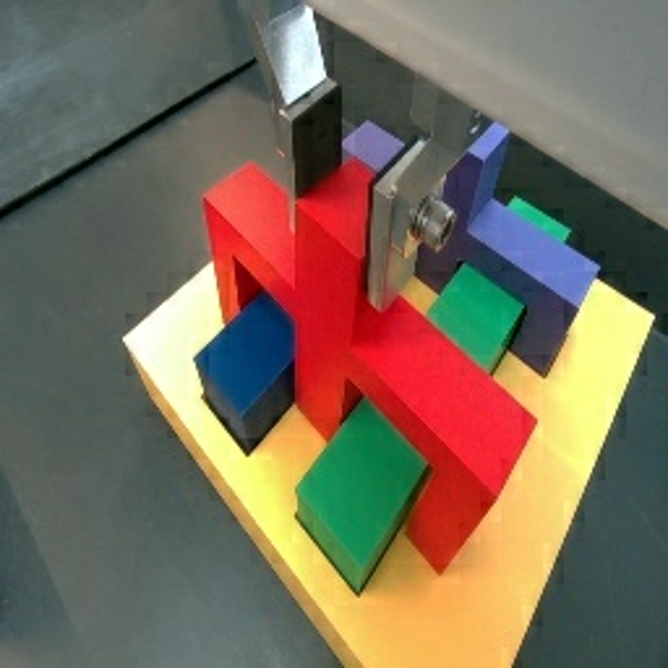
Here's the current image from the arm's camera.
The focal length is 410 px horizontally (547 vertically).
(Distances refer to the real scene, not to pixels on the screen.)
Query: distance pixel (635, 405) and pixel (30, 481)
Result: Around 405 millimetres.
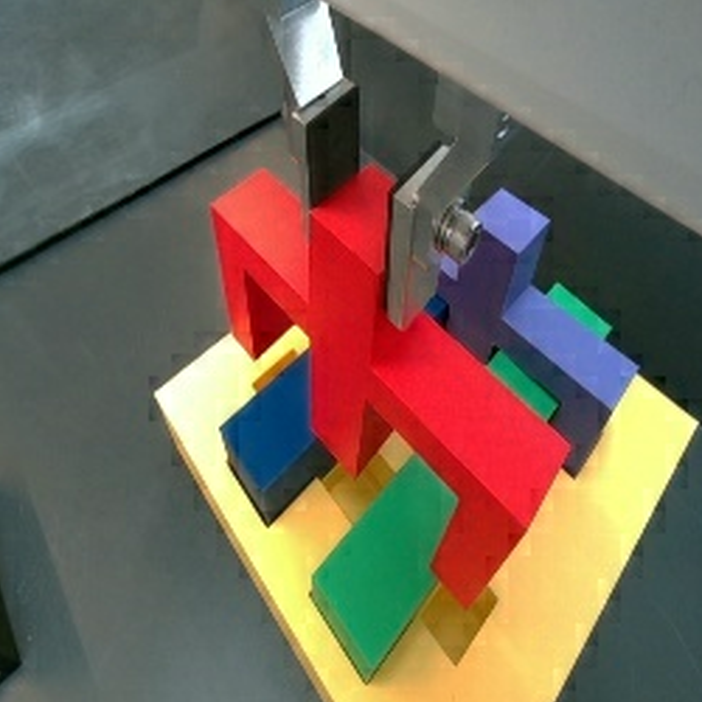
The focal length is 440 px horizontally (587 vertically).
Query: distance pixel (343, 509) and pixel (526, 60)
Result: Around 208 millimetres.
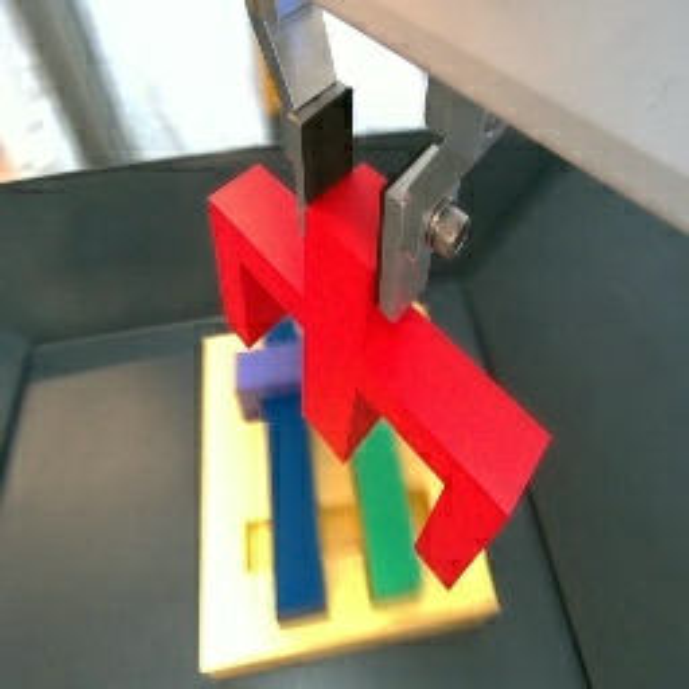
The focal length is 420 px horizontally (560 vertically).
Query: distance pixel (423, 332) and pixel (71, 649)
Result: Around 387 millimetres.
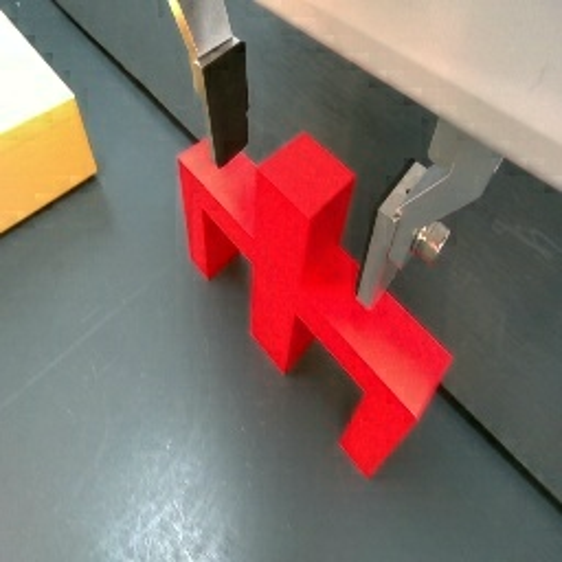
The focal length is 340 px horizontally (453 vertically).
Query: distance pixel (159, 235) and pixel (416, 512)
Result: Around 210 millimetres.
